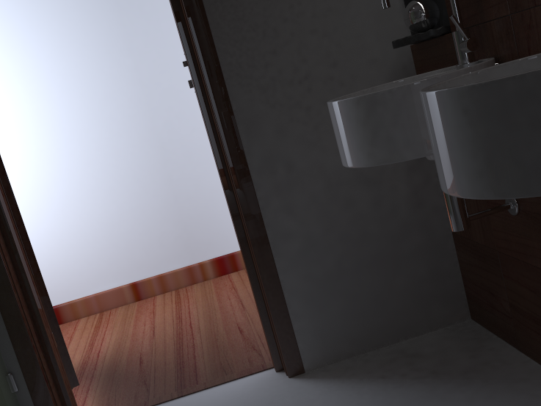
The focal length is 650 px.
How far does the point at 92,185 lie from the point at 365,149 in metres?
2.35

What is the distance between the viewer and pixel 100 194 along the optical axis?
3.56 m

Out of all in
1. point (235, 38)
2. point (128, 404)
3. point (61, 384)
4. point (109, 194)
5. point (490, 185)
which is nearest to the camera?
point (490, 185)

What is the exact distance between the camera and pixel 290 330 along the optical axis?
2.16m

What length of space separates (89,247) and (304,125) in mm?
1935

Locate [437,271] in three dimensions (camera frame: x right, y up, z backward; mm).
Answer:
(565, -232, -2212)

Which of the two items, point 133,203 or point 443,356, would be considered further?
point 133,203

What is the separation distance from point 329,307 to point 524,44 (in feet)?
3.49

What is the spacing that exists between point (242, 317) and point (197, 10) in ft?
4.70

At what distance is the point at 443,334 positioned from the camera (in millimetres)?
2195

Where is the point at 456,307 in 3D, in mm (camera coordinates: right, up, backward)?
(638, -361, -2238)

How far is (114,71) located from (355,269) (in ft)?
6.45

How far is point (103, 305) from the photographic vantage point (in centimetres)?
362

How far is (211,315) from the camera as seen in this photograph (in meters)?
3.05

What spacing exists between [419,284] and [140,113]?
1956 mm

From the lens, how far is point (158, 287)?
12.0 feet

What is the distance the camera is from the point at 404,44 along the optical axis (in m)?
1.88

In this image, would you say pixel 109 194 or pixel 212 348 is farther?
pixel 109 194

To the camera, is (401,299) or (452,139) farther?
(401,299)

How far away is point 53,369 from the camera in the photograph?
213cm

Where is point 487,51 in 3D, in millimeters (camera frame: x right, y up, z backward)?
(538, 378, -1630)

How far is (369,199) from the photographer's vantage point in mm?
2143

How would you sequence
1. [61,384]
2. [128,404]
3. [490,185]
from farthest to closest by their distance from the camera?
[128,404] > [61,384] > [490,185]
